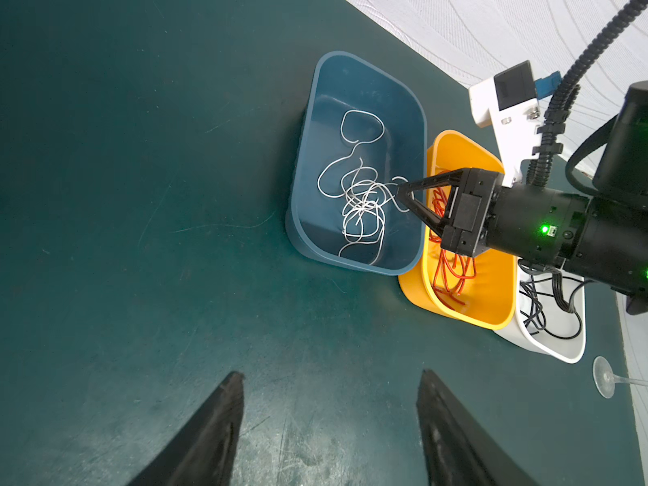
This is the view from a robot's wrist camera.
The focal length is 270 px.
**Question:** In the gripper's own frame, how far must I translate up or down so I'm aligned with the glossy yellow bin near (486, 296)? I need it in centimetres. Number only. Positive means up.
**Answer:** -16.5

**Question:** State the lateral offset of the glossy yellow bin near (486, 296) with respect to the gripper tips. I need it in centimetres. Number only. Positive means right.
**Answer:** 22.8

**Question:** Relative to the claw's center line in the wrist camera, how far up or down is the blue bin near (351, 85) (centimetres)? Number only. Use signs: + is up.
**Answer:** 9.2

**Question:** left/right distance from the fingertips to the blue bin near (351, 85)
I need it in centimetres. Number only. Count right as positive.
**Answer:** 2.9

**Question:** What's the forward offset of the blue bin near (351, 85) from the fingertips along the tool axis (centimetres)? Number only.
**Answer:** 34.5

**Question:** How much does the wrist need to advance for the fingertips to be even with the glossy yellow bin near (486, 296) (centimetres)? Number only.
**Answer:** 25.4

